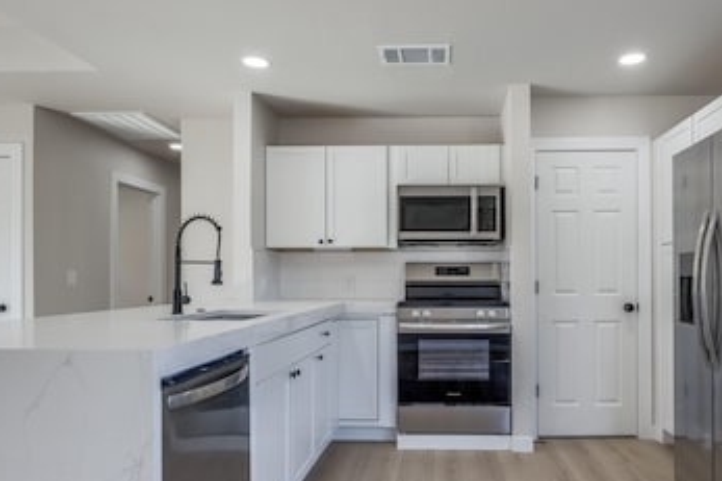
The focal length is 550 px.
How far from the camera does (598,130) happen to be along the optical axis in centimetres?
374

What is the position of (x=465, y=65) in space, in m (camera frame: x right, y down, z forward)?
(0.63, -1.02, 3.20)

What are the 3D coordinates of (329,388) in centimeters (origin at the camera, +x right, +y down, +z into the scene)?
(-17, 94, 347)

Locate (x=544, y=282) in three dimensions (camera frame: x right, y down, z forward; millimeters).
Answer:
(1310, 294, 3700)

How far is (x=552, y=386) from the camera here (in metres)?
3.65

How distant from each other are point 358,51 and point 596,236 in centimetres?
202

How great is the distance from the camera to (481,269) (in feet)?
13.2

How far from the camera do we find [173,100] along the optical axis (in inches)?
168

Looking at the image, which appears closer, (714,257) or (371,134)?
(714,257)

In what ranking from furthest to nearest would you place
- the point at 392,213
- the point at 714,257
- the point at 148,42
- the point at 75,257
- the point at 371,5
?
the point at 75,257, the point at 392,213, the point at 148,42, the point at 371,5, the point at 714,257

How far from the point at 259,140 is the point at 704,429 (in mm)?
3253

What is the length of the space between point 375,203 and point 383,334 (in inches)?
36.9

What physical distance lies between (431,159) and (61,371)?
2.95 meters

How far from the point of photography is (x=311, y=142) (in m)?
4.44

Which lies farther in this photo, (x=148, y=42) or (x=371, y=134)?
(x=371, y=134)

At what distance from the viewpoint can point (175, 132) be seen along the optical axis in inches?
206

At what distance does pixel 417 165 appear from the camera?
3922 millimetres

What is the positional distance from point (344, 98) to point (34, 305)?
108 inches

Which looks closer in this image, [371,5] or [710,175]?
[710,175]

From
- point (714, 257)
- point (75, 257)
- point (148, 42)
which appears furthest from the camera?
point (75, 257)

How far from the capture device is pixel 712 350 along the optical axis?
6.58ft

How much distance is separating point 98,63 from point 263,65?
37.9 inches

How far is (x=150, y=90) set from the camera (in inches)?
159
